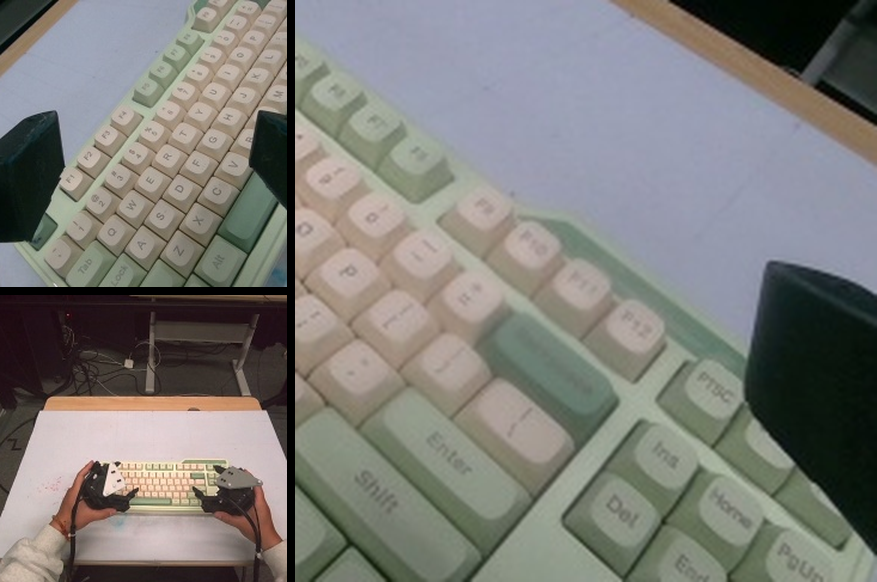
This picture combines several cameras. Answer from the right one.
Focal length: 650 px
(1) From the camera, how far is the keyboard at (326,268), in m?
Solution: The camera is 0.168 metres from the keyboard at (326,268).
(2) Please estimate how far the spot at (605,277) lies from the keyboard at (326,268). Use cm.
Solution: Just about 8.0 centimetres.
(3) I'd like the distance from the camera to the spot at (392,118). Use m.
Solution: Somewhere near 0.205 metres.
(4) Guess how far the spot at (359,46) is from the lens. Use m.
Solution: About 0.293 metres from the camera.
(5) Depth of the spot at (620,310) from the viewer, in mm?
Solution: Roughly 189 millimetres.
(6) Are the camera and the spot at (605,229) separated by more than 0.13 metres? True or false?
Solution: true
